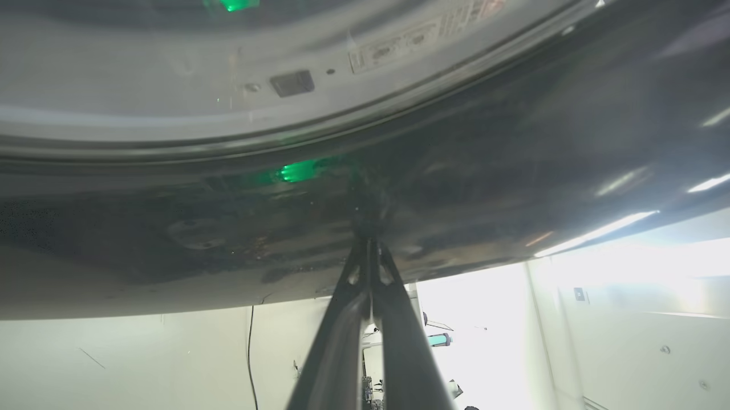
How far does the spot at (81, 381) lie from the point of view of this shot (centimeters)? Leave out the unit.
41.6
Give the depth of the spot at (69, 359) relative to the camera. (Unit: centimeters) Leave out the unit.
40.4
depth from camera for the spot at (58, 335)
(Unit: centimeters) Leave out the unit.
39.5
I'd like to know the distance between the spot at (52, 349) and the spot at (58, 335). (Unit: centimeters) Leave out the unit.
2.1
